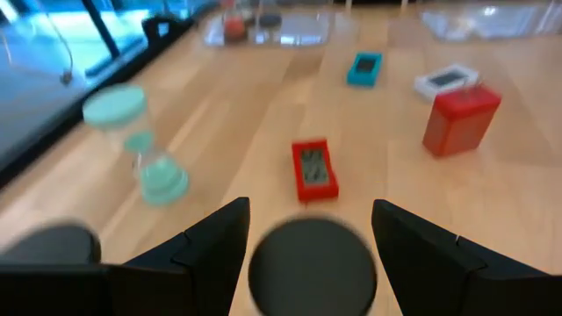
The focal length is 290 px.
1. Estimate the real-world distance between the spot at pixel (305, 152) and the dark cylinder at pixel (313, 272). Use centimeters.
18.4 centimeters
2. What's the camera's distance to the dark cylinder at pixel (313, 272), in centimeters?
9.3 centimeters
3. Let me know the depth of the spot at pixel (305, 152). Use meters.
0.271 meters
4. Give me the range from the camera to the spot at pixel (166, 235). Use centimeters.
23.5 centimeters
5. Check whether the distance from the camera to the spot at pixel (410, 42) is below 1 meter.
yes
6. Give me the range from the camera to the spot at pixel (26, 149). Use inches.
12.5 inches
